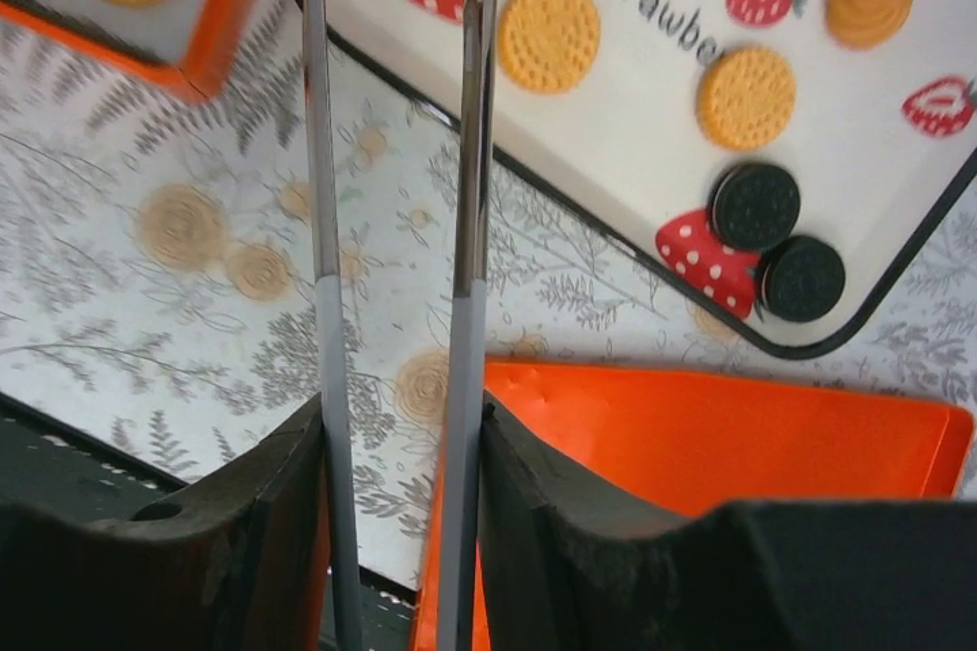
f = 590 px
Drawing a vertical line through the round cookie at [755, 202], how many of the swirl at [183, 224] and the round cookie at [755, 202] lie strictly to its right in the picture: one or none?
None
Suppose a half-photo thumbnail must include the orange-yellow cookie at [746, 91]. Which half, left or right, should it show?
Right
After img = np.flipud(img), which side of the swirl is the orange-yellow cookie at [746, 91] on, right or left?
Right
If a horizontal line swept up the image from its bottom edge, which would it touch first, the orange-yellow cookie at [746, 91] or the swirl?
The swirl
